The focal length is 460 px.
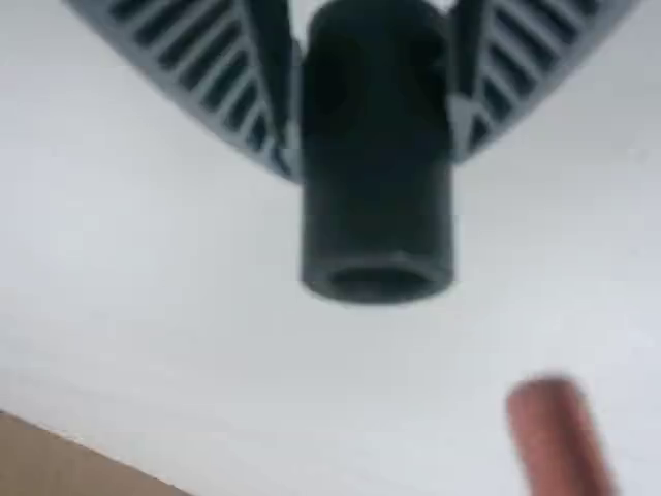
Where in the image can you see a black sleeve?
[377, 228]

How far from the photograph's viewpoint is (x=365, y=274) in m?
0.121

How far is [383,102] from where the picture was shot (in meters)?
0.104
